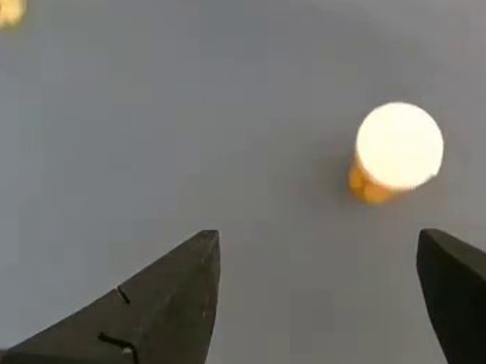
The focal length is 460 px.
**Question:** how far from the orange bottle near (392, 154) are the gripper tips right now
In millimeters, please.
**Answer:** 47 millimetres

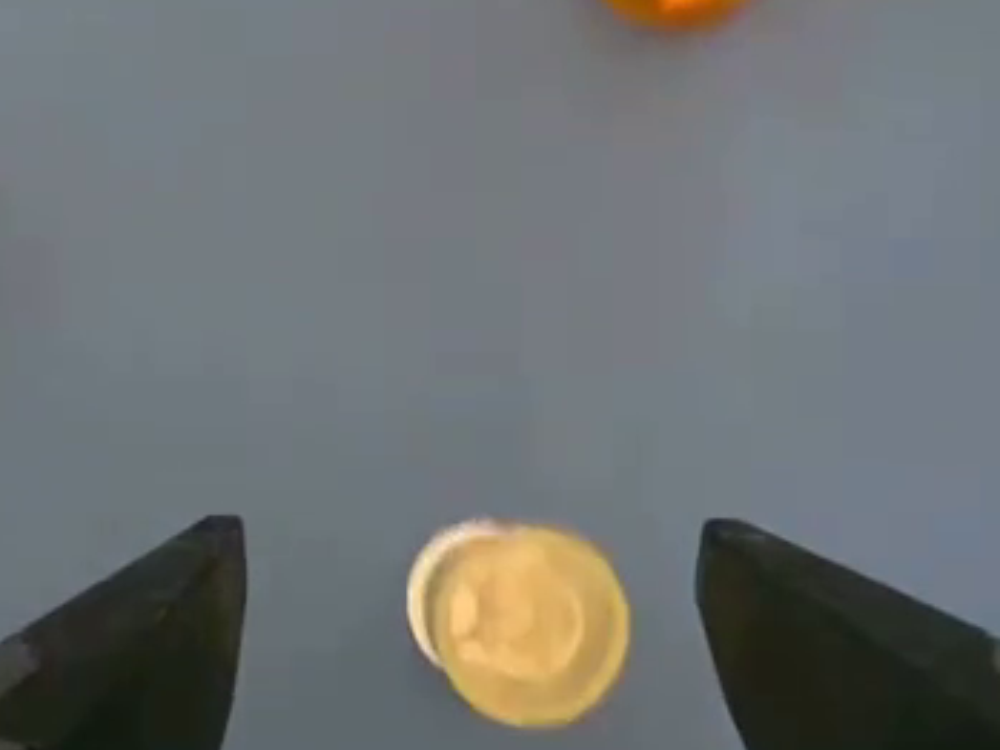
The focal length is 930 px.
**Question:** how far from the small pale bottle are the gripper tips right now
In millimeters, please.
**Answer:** 9 millimetres

